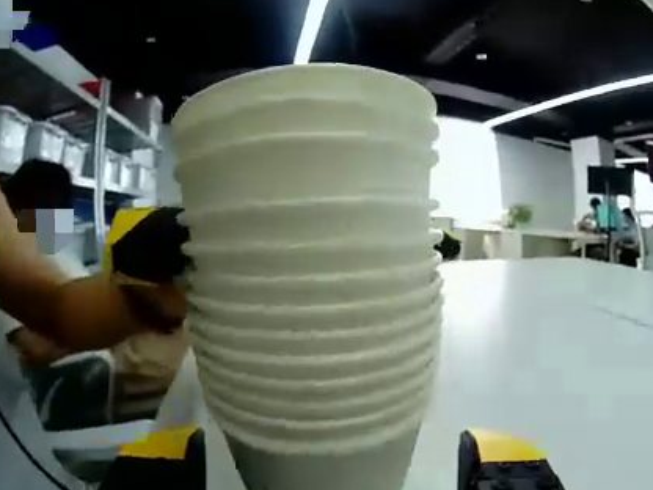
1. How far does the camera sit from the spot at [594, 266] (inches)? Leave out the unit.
31.6
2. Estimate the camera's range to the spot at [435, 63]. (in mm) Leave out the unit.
3672
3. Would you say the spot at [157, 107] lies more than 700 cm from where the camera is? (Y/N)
N
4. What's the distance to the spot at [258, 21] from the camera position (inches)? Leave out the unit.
106.0
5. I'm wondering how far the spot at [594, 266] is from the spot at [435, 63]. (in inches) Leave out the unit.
149.0
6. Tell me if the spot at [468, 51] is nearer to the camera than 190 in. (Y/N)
Y
